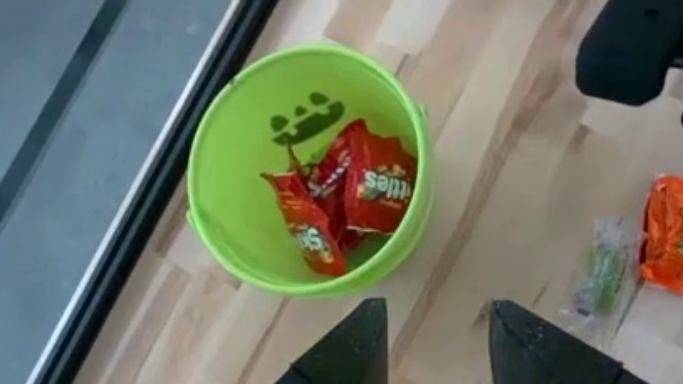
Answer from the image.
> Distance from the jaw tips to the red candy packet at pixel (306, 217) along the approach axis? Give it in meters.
0.230 meters
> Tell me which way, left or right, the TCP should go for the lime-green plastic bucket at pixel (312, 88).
Left
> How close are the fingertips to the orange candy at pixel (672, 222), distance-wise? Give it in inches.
11.7 inches
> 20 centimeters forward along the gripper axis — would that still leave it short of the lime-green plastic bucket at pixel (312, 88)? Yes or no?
Yes
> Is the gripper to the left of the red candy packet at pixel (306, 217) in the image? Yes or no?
No
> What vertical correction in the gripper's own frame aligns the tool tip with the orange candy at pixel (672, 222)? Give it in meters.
Down 0.060 meters
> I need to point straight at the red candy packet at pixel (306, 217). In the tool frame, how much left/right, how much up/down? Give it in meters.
Left 0.065 meters / down 0.056 meters
